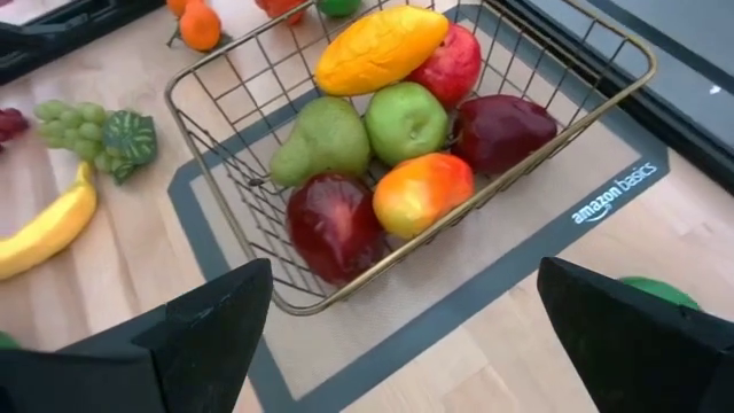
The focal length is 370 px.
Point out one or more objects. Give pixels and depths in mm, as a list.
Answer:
- red-yellow fruit (423,192): 242 mm

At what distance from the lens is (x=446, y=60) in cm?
32.4

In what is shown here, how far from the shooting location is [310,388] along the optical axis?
291 mm

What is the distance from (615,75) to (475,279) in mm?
246

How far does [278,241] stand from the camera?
0.348 m

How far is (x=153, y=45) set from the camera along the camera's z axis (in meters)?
0.492

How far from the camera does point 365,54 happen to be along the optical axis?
11.48 inches

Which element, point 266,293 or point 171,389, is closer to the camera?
point 171,389

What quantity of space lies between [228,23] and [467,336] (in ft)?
1.572

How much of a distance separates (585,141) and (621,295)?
1.057 ft

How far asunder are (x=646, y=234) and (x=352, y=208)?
0.247 metres

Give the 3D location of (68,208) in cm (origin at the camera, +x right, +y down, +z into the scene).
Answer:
(-29.7, -0.1, 36.3)

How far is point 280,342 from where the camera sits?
0.309 metres

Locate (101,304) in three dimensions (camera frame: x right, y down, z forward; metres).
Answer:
(-0.250, 0.090, 0.344)

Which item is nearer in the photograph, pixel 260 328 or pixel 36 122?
pixel 260 328

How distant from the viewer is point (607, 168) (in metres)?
0.335

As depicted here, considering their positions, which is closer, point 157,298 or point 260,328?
point 260,328

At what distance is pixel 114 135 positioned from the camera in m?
0.373
